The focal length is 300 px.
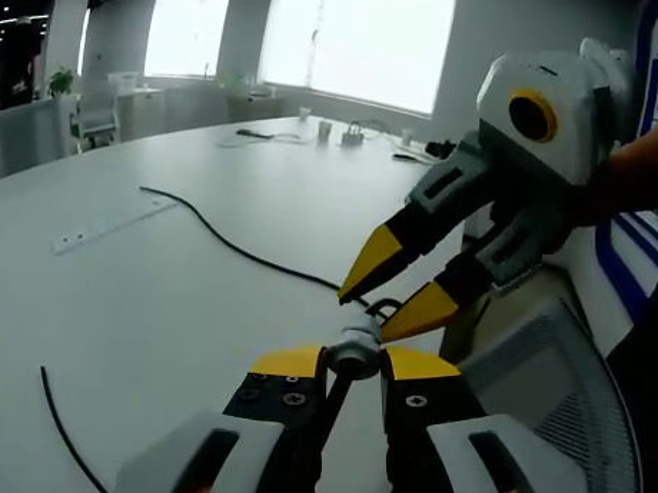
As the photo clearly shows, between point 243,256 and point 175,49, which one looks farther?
point 175,49

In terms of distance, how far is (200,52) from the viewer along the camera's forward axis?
304.5 centimetres

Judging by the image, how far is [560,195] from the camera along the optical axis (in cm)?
12.6

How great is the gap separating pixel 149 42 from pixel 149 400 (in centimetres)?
541.3

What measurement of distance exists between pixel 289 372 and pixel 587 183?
157 mm

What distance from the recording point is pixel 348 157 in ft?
3.844

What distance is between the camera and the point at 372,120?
7.997 feet

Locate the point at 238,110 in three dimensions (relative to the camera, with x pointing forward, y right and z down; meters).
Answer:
(2.442, -0.839, -1.194)

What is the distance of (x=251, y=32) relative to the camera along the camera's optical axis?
2.620 metres

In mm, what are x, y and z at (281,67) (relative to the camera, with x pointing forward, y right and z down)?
(2703, -528, -1816)

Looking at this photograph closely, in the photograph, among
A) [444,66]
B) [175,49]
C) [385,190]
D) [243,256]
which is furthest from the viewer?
[175,49]

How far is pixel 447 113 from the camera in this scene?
2.145 m

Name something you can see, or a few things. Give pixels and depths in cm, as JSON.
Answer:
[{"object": "gland", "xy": [351, 353], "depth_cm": 11.0}]

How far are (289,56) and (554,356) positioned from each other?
10.478 ft

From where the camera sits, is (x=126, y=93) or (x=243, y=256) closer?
(x=243, y=256)

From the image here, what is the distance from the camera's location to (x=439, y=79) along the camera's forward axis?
6.735 feet

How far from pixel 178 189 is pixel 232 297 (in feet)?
1.357

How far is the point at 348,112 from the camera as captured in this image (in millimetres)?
2542
